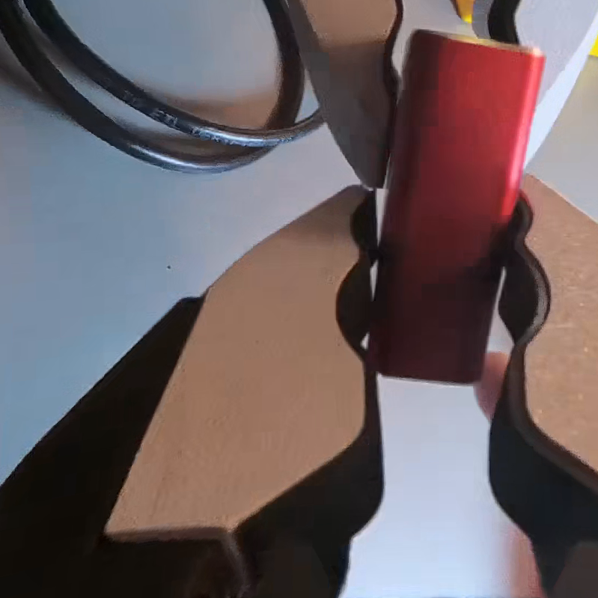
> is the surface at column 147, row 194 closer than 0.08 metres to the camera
Nope
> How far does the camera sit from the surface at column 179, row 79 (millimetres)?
Depth: 204 millimetres.
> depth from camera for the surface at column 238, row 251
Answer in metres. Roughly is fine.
Its depth is about 0.20 metres.
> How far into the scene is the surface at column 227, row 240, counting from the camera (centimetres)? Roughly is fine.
Somewhere near 20 centimetres.
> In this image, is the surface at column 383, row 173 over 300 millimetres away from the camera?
Nope
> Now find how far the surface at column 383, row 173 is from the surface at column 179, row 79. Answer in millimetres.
Estimated: 93 millimetres.
